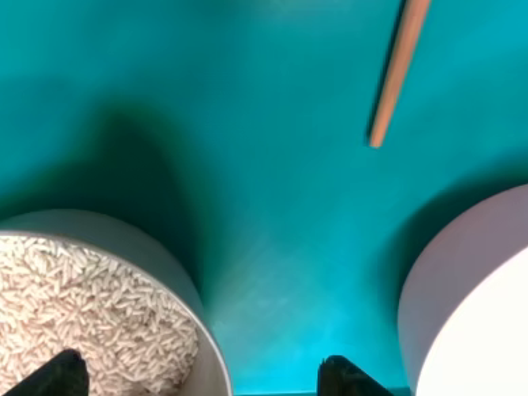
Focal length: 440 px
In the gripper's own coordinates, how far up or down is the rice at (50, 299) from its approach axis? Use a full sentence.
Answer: The gripper's vertical error to the rice at (50, 299), expressed in its own frame, is 1.2 inches down.
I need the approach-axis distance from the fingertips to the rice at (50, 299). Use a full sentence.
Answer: In the pointing direction, the distance still to close between the jaws and the rice at (50, 299) is 2.6 inches.
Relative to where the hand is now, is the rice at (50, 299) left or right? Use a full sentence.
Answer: Relative to the gripper, the rice at (50, 299) is on the left.
